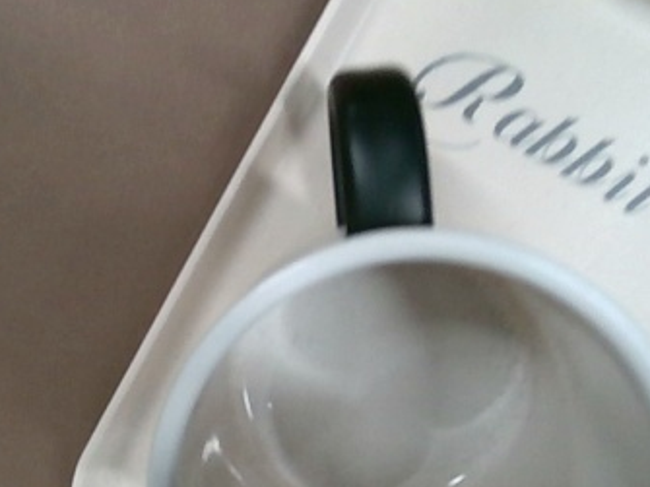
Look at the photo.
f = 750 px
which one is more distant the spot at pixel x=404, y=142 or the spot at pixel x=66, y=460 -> spot at pixel x=66, y=460
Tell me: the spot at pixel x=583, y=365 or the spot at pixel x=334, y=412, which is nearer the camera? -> spot at pixel x=583, y=365
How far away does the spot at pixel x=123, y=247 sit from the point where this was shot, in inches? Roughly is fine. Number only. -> 8
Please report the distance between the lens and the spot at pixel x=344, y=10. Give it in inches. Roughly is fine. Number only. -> 8
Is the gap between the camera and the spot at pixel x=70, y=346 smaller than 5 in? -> no
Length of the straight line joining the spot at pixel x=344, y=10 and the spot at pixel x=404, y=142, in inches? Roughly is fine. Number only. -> 3
